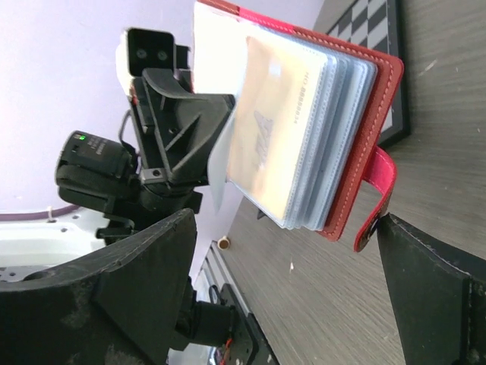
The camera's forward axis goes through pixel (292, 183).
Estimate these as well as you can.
Q: Give three numbers, x, y, z, in inches: the position of the orange-gold credit card relative to the camera, with axes x right, y down, z forward.
A: (-0.1, -2.2, 6.2)
